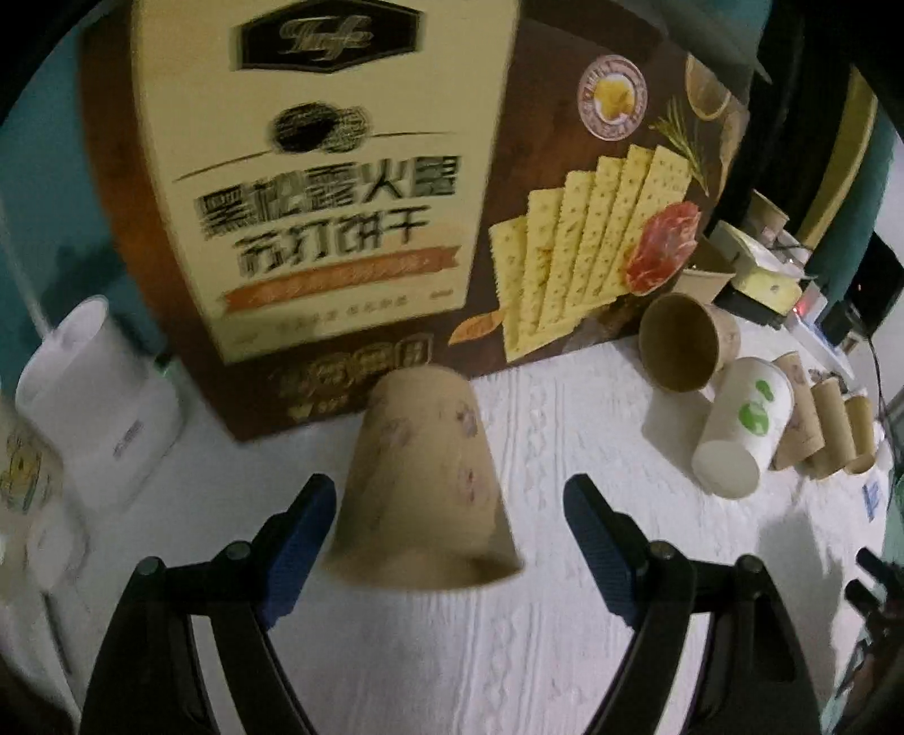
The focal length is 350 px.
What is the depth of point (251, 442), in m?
0.173
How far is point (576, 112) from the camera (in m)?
0.094
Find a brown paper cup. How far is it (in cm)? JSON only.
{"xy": [422, 517], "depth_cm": 10.1}
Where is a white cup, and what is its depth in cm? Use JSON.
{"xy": [729, 424], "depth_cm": 16.2}
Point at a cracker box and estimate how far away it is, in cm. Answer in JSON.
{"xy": [340, 192], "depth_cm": 9.4}
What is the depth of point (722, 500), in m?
0.179
